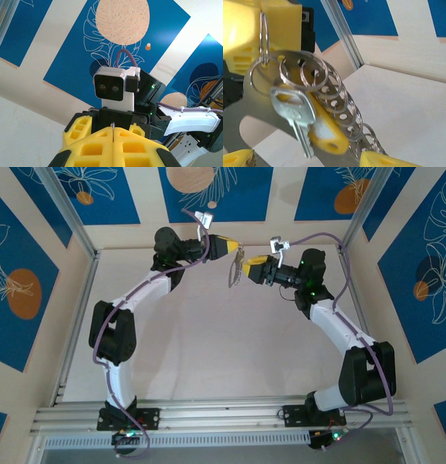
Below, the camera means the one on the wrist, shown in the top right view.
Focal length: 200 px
What move do the gripper fingers need, in their own frame, to reach the silvery flat key at (295, 110) (cm)? No need to be exact. Answer in a sentence.

To land the fingertips on the silvery flat key at (295, 110), translate the gripper 1 centimeter left, 2 centimeters up and 1 centimeter forward.

